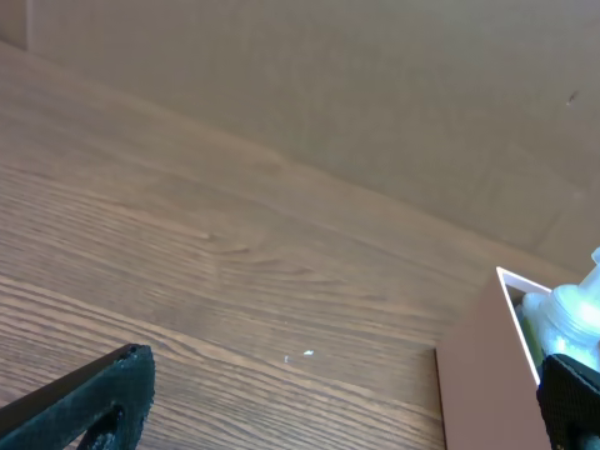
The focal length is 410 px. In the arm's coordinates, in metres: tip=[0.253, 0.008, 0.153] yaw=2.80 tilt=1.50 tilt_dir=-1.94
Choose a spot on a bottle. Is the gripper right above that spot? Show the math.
Bottle: pixel (566, 319)
Going straight down, the gripper lands: below the picture
Gap right in the picture: about 0.184 m
Gap up in the picture: about 0.139 m
Picture right, in the arm's axes = (cos(yaw), sin(yaw)) = (cos(2.80), sin(2.80)) = (-0.942, 0.335)
Picture up, in the arm's axes = (-sin(yaw), cos(yaw)) = (-0.335, -0.942)
Move = gap right * picture right + gap up * picture up = 0.184 * (-0.942, 0.335) + 0.139 * (-0.335, -0.942) = (-0.220, -0.069) m
Target = tip + move = (0.253, 0.008) + (-0.220, -0.069) = (0.033, -0.061) m
Distance to move = sqrt((-0.220)^2 + (-0.069)^2) = 0.231 m
Lined up (within 0.02 m)? 0.231 >= 0.02, so no
